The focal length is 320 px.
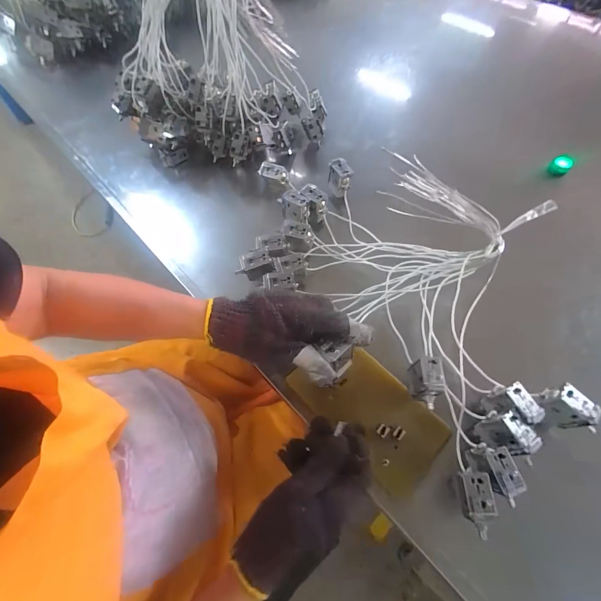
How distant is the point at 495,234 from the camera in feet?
1.311

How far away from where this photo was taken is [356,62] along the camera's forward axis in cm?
136.7

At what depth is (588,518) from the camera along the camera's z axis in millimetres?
577

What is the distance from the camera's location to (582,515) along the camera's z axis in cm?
58.4

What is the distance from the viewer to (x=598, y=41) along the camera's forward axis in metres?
1.199

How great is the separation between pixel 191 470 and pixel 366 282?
0.327m

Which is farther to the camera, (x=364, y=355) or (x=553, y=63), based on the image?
(x=553, y=63)

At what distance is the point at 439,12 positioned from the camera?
1.230 m

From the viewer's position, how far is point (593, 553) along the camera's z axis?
532 mm

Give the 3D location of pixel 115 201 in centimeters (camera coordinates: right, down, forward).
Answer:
(-33.5, -18.0, 58.7)

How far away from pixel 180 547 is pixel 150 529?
0.049 m

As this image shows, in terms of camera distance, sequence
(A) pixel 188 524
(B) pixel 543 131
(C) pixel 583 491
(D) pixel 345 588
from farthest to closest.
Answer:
(B) pixel 543 131 > (D) pixel 345 588 > (C) pixel 583 491 > (A) pixel 188 524

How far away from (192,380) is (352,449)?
26.2 cm

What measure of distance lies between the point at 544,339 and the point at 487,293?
0.153 meters

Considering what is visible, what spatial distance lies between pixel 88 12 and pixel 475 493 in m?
1.169

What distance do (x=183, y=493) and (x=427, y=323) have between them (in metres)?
0.347

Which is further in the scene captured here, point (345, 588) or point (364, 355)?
point (345, 588)

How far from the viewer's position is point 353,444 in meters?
0.314

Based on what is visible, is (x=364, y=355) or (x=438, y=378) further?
(x=364, y=355)

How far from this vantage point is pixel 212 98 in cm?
55.2

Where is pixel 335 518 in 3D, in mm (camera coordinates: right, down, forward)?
(29, 180, 267)

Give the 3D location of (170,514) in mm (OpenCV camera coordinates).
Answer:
(-131, 216, 327)

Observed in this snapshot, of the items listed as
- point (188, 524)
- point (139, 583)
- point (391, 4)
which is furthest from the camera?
point (391, 4)
